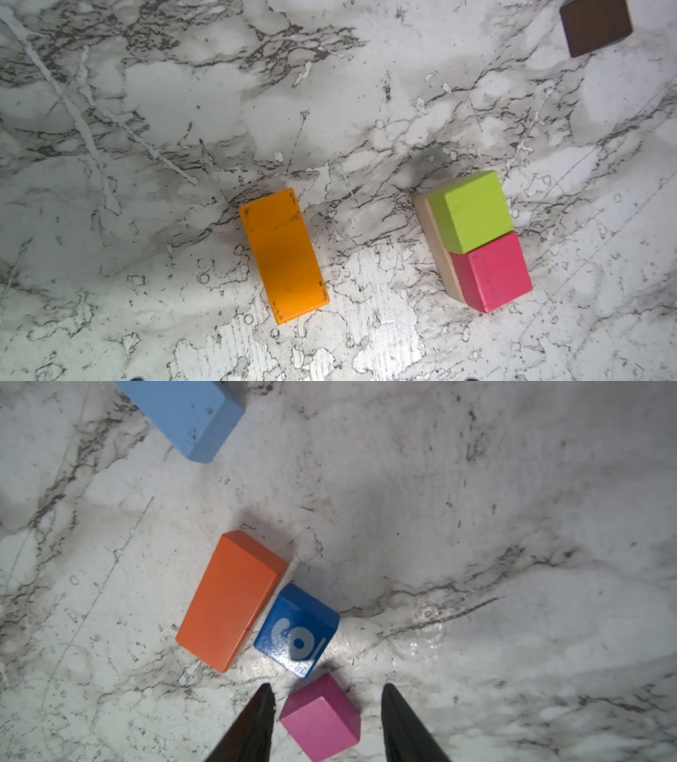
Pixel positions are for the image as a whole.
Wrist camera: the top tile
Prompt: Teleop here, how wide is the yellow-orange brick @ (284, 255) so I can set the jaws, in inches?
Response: Close to 1.1 in.

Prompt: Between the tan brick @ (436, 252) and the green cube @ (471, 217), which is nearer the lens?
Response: the green cube

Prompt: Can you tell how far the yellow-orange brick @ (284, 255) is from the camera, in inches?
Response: It's 6.2 in away.

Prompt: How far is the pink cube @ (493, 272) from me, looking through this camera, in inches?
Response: I'd say 6.2 in.

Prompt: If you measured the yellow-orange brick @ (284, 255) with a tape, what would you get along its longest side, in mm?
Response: Roughly 57 mm.

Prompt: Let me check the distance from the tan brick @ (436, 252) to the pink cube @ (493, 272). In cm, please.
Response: approx 2.9 cm

